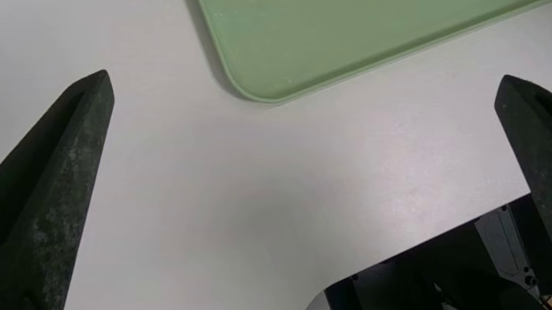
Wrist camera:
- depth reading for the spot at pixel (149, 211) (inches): 14.2
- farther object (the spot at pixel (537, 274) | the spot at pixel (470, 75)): spot at pixel (537, 274)
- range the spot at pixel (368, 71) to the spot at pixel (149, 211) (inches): 7.5
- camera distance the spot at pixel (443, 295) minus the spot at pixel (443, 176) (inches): 4.0
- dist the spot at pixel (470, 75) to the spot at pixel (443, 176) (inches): 3.3
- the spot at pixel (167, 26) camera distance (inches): 14.1
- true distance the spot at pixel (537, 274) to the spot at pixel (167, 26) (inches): 18.4
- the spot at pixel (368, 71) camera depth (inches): 15.4
